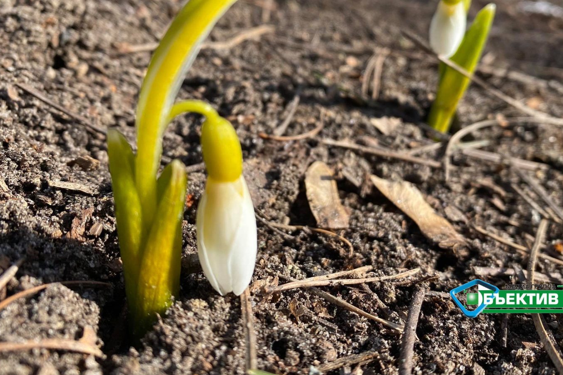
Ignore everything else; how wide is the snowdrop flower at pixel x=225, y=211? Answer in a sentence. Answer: From the image, the width of the snowdrop flower at pixel x=225, y=211 is estimated at 0.008 m.
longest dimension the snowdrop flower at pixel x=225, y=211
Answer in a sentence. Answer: The longest measurement of the snowdrop flower at pixel x=225, y=211 is around 0.024 m.
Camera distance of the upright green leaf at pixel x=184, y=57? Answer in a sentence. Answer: Relative to the camera, the upright green leaf at pixel x=184, y=57 sits at a depth of 0.092 m.
